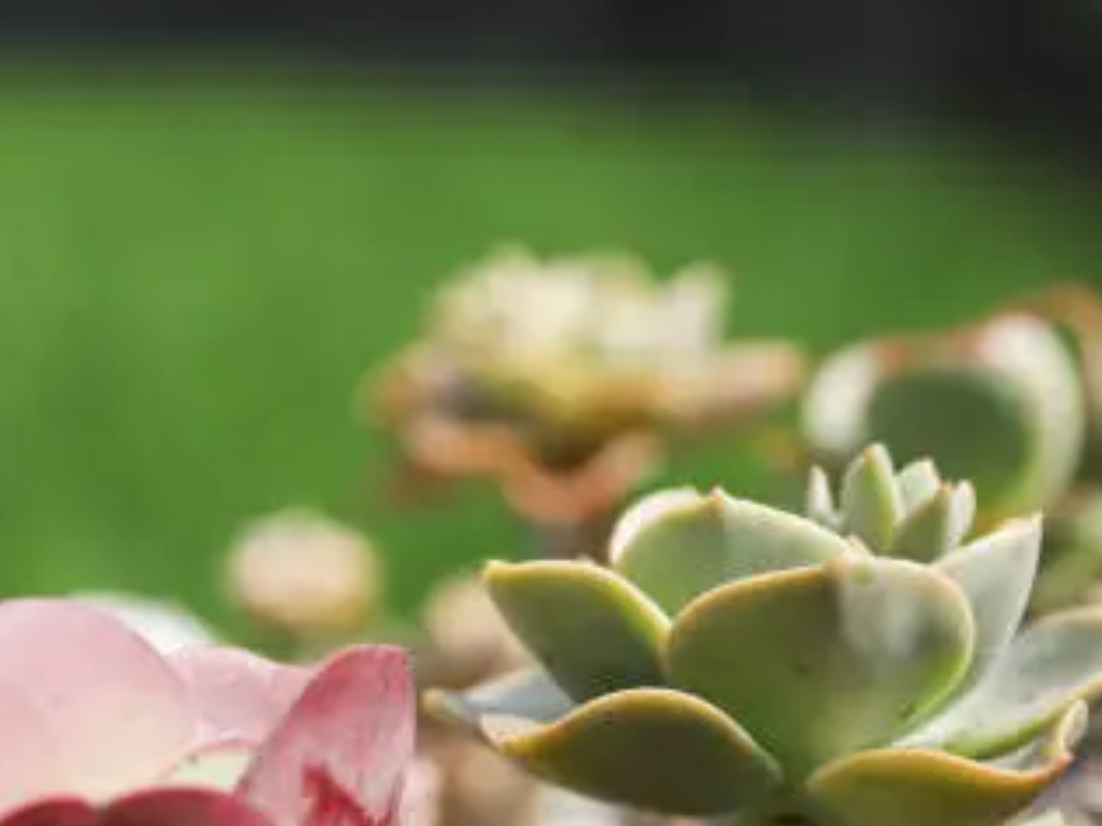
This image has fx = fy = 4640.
* **the rosette of leaves near x=802, y=659 observed depth (millimeters):** 520
* **camera-to-pale green succulent leaf near x=823, y=656 distance (millimeters):** 520
